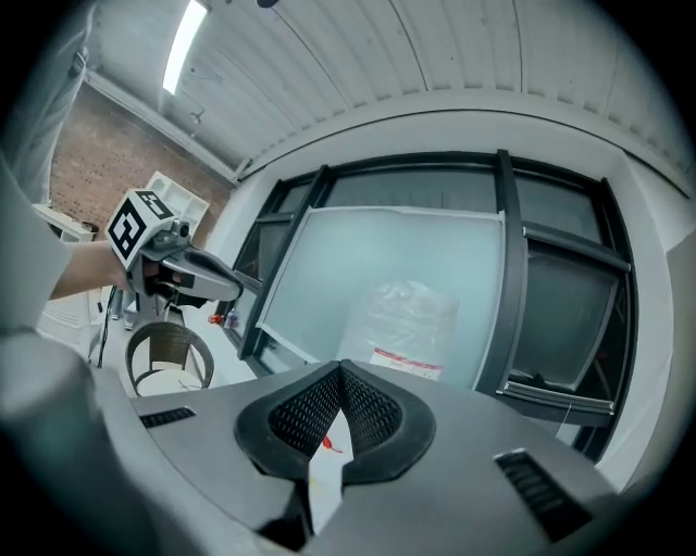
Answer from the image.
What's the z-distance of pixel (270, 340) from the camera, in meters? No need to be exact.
1.39 m

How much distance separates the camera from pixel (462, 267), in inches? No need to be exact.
31 in

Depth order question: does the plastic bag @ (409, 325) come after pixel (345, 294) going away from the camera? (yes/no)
no

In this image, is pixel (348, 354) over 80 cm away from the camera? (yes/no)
no

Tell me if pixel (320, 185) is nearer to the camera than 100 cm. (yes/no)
no

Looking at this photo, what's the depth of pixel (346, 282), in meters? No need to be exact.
1.10 m

